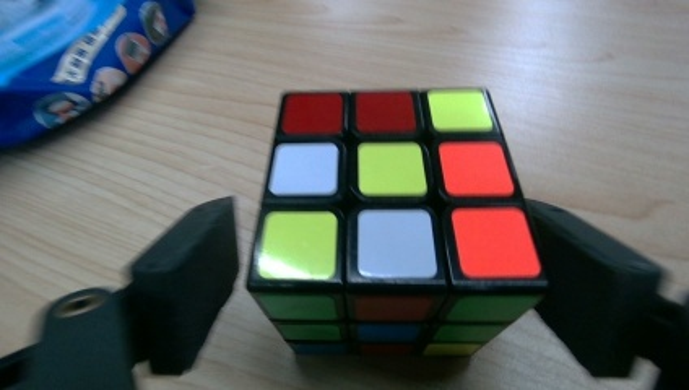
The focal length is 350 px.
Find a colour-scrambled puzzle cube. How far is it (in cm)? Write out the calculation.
Position in the image: (394, 202)
Opposite edges: (257, 226), (530, 220)
Size in pixels = sqrt((530 - 257)^2 + (226 - 220)^2) = 273 px
True size: about 5.0 cm
Depth = focal length * true size / size in pixels = 350 * 5.0 / 273 = 6.4 cm
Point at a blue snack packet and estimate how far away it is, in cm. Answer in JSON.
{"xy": [73, 56], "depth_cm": 17.2}
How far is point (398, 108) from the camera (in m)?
0.080
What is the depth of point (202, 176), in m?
0.155
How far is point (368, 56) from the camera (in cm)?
20.1
